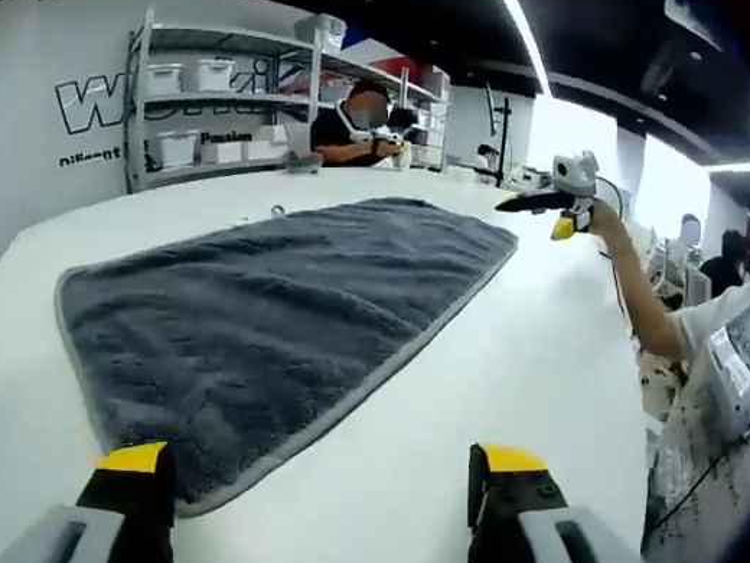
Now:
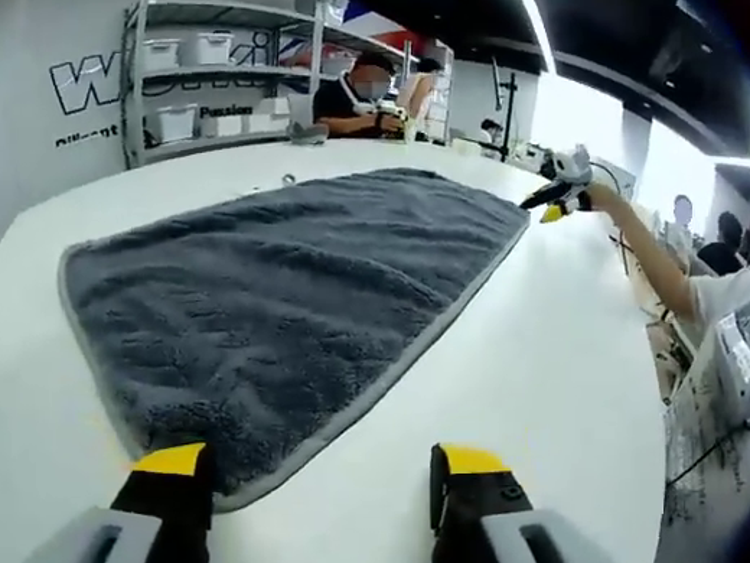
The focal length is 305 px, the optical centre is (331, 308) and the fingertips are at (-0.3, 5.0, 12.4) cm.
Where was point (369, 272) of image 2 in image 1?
[340, 303]
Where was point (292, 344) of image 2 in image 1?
[258, 370]
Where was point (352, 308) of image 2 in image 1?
[321, 337]
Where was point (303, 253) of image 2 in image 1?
[278, 284]
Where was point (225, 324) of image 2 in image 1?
[201, 349]
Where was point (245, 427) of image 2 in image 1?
[209, 441]
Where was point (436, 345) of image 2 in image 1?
[401, 372]
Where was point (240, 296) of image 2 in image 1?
[218, 324]
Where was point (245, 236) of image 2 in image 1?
[228, 267]
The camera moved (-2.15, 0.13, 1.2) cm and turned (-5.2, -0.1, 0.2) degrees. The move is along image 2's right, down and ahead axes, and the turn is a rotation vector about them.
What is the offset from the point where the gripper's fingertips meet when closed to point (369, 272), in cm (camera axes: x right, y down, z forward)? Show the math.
Same point in image 1: (340, 303)
Lens distortion: small
With the camera's turn undone = (340, 303) rotated by (5.2, 0.1, -0.2) degrees = (341, 275)
Shift in x = 341 - 369 = -28 px
Pixels from centre = 341 - 331 = 10 px
Depth = (focal length * move right - pixels from centre * move ahead) / shift = (305 * (-2.15) - 10 * 1.2) / (-28) = (-655.75 - 12) / (-28) = -667.75 / (-28) = 23.8 cm
Right of the camera = (x - centre x) * depth / focal length = (369 - 331) * 23.8 / 305 = 3.0 cm
Down from the camera = (y - centre y) * depth / focal length = (272 - 308) * 23.8 / 305 = -2.8 cm
Offset = (right, down, depth) - fingertips = (3.0, -2.8, 23.8) - (-0.3, 5.0, 12.4) = (3.3, -7.8, 11.4) cm
Is that point where the fingertips would close? no
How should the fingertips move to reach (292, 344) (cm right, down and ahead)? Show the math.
Same point in image 1: (258, 370)
Lens distortion: small
With the camera's turn undone = (258, 370) rotated by (5.2, 0.1, -0.2) degrees = (260, 342)
Shift in x = 260 - 292 = -32 px
Pixels from centre = 260 - 331 = -71 px
Depth = (focal length * move right - pixels from centre * move ahead) / shift = (305 * (-2.15) - (-71) * 1.2) / (-32) = (-655.75 - (-85.2)) / (-32) = -570.55 / (-32) = 17.8 cm
Right of the camera = (x - centre x) * depth / focal length = (292 - 331) * 17.8 / 305 = -2.3 cm
Down from the camera = (y - centre y) * depth / focal length = (344 - 308) * 17.8 / 305 = 2.1 cm
Offset = (right, down, depth) - fingertips = (-2.3, 2.1, 17.8) - (-0.3, 5.0, 12.4) = (-2.0, -2.9, 5.4) cm
Is that point where the fingertips would close? no
